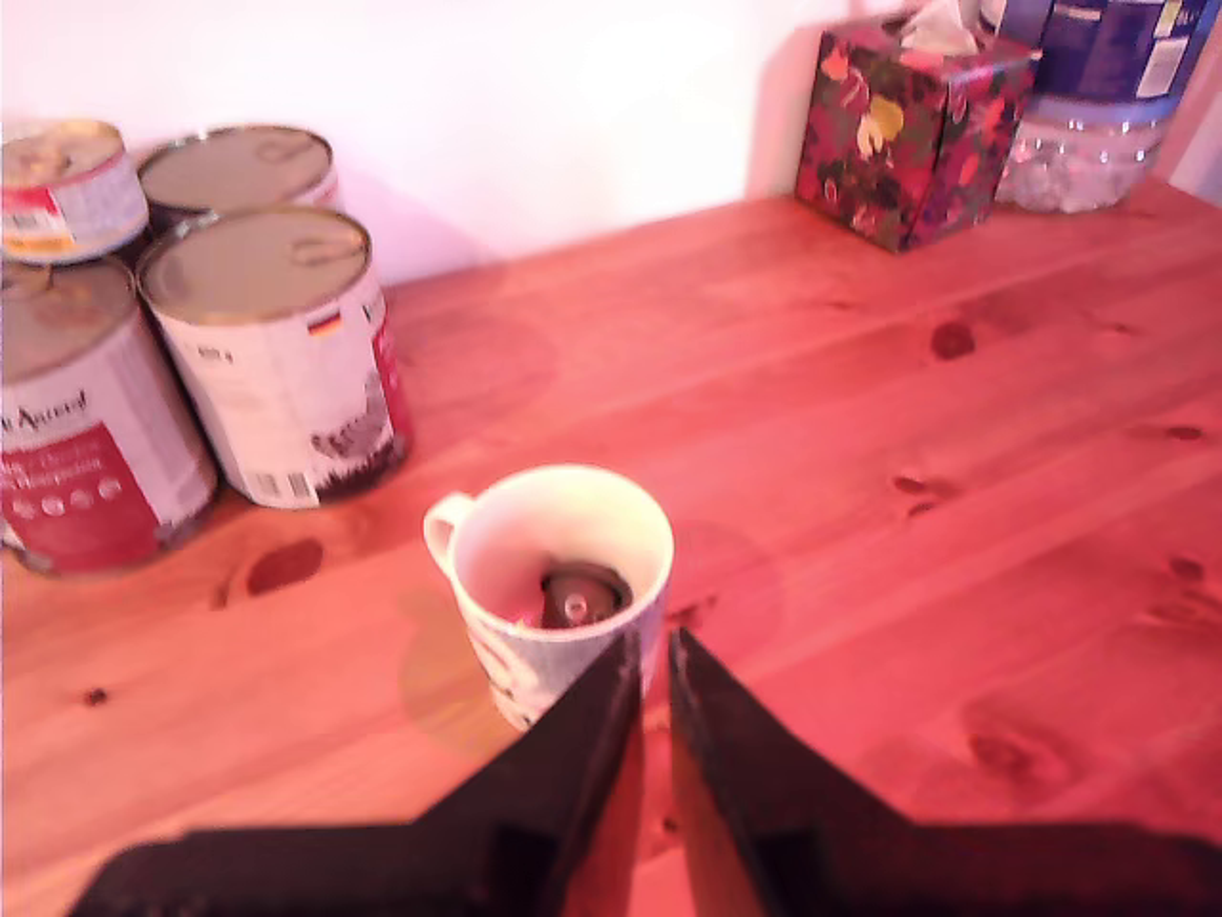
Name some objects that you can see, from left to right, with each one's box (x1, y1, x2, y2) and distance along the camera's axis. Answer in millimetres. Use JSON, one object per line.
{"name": "small tin can", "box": [0, 258, 218, 573], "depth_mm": 363}
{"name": "small tin can", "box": [2, 120, 149, 264], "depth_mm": 354}
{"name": "small tin can", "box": [137, 206, 412, 508], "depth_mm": 356}
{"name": "small tin can", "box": [139, 126, 340, 233], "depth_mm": 436}
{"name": "white mug", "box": [424, 464, 674, 730], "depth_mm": 332}
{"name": "dark object inside mug", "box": [540, 562, 632, 629], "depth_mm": 351}
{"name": "floral tissue box", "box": [796, 15, 1039, 250], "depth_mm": 575}
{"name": "clear plastic bottle", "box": [997, 97, 1178, 212], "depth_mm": 629}

